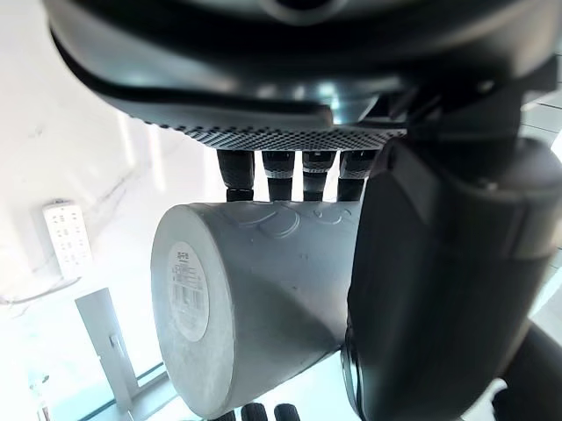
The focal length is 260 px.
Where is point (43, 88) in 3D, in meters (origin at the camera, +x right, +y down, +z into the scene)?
(-0.503, -0.272, 0.513)

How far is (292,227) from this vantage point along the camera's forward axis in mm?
92

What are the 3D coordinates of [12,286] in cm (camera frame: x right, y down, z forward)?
(-68.4, 15.3, 62.1)

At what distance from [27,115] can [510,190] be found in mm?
770

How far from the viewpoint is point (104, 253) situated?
75.7cm

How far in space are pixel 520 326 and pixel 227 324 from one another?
67mm

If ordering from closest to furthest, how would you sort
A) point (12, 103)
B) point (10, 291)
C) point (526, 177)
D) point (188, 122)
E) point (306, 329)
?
point (526, 177)
point (188, 122)
point (306, 329)
point (12, 103)
point (10, 291)

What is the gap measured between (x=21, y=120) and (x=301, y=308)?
73.2cm

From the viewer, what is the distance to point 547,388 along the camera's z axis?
7.8 cm

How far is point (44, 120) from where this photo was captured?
537 mm

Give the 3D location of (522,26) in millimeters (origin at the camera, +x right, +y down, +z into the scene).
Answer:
(34, -30, 38)

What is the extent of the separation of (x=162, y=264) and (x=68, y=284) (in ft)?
2.796

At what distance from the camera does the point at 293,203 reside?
0.106 meters

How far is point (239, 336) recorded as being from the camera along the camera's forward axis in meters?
0.074

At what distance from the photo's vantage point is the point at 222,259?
76mm

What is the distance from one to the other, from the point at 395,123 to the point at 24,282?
3.014 ft

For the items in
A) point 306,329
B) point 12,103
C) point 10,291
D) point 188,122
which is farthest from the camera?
point 10,291

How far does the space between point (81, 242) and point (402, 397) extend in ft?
2.767

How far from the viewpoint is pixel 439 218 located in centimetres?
4.4

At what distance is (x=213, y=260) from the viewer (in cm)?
7.7

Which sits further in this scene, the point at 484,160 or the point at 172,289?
the point at 172,289

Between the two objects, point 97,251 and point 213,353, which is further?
point 97,251

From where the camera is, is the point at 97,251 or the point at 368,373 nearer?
the point at 368,373
